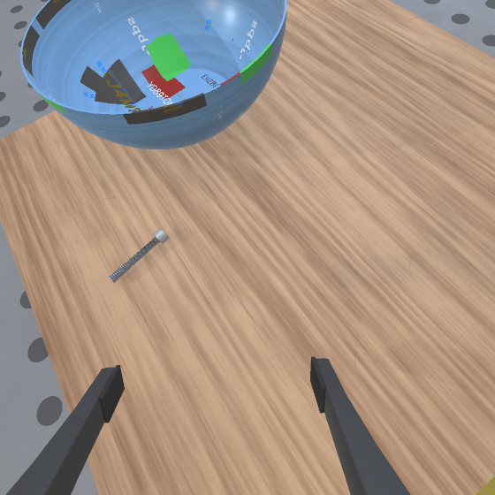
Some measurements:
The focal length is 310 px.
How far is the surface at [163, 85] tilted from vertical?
90°
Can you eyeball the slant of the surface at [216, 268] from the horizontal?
0°
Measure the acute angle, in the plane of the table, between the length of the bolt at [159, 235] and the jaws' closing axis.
43°
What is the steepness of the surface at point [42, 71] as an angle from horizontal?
78°
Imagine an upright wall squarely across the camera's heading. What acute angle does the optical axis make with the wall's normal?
65°
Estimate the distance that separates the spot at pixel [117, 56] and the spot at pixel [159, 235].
144 millimetres
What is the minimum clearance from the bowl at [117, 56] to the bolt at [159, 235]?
44 millimetres
